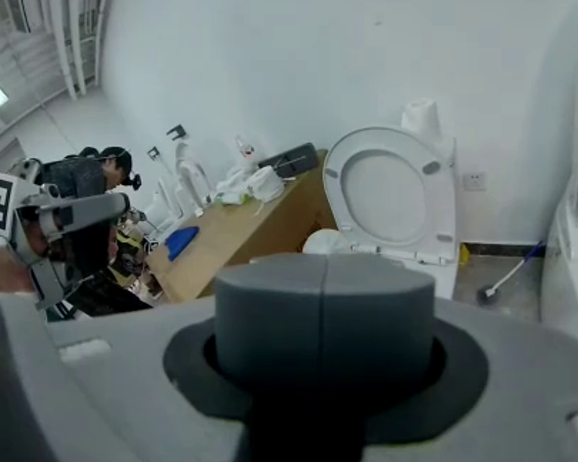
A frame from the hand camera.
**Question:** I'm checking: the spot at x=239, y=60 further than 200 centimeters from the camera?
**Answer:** no

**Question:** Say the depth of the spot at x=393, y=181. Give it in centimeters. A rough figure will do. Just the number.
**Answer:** 48

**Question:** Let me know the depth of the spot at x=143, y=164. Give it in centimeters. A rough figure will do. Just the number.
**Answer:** 307

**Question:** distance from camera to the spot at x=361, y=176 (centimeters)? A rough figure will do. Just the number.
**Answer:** 53

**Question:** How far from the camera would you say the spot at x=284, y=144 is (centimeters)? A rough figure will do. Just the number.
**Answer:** 104

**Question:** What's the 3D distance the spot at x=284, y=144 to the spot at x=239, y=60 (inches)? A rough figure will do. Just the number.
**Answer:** 19

